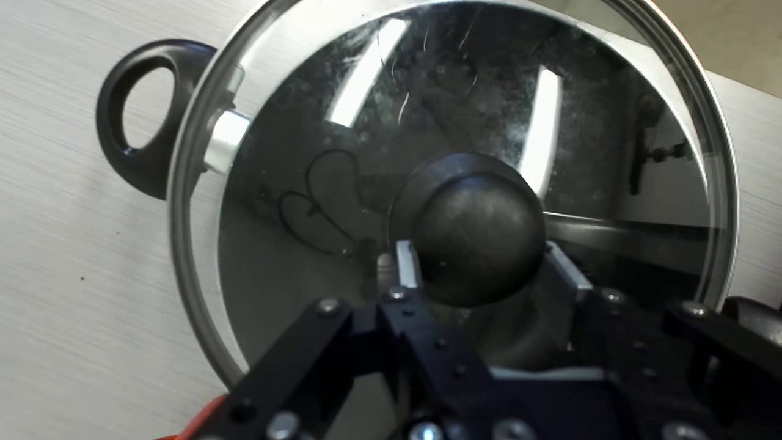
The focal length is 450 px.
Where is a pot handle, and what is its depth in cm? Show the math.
Location: (180, 55)
Edge pixels: (121, 176), (169, 39)
Apparent size = √((169 − 121)² + (176 − 39)²) = 145 px
True size ≈ 7.0 cm
Depth = focal length × true size / apparent size = 450 × 7.0 / 145 = 21.7 cm
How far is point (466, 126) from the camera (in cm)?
19.5
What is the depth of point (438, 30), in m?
0.191
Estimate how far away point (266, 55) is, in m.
0.190
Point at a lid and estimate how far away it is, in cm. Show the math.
Location: (368, 98)
Edge pixels: (168, 195), (733, 166)
Apparent size = √((733 − 168)² + (195 − 166)²) = 566 px
True size ≈ 24.9 cm
Depth = focal length × true size / apparent size = 450 × 24.9 / 566 = 19.8 cm
